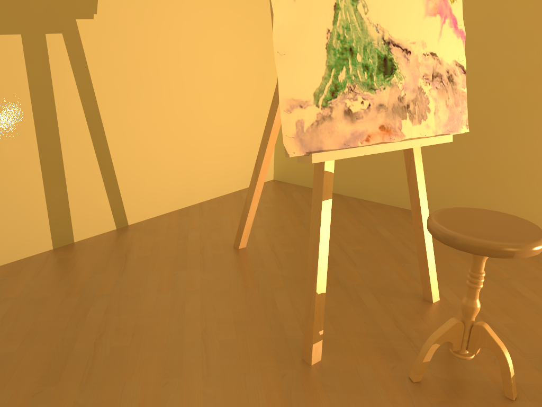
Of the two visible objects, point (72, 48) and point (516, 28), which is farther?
point (516, 28)

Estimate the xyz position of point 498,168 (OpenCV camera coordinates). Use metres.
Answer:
(1.43, -0.22, 2.96)

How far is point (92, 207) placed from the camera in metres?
2.65

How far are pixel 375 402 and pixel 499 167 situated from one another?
2.03 meters

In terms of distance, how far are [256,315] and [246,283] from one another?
287 mm

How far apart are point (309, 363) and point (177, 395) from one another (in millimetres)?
466

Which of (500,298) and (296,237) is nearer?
(500,298)

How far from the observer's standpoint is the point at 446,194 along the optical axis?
125 inches

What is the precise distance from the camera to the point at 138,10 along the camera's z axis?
2.62 metres

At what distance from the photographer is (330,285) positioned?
221 cm

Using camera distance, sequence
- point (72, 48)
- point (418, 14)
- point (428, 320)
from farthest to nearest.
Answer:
1. point (72, 48)
2. point (428, 320)
3. point (418, 14)

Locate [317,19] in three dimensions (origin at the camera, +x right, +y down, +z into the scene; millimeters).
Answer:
(145, -575, 1472)

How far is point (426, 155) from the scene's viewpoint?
3211 mm

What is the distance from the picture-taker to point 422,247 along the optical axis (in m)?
2.03

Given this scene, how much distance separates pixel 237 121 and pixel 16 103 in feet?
5.30

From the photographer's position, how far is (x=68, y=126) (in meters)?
2.43

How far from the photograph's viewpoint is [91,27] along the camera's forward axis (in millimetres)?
2419

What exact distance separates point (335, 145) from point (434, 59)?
0.67 meters

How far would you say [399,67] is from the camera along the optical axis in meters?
1.73

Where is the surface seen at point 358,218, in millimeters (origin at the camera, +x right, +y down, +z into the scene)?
(584, 101, 3148)

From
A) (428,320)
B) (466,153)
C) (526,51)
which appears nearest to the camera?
(428,320)

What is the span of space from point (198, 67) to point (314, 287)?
197cm

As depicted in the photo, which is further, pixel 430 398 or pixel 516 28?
pixel 516 28
